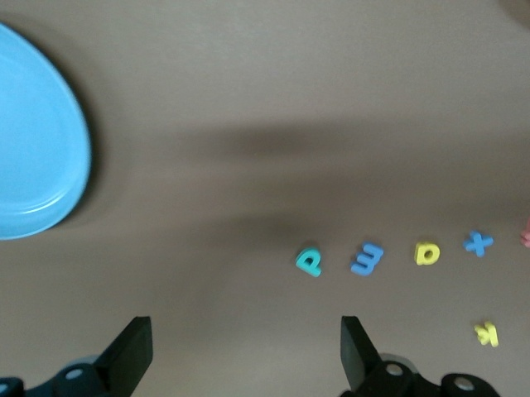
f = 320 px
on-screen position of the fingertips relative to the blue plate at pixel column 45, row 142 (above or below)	below
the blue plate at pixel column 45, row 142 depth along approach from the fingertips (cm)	13.8
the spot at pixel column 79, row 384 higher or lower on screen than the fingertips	lower
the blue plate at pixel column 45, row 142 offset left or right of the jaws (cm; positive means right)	-19.4
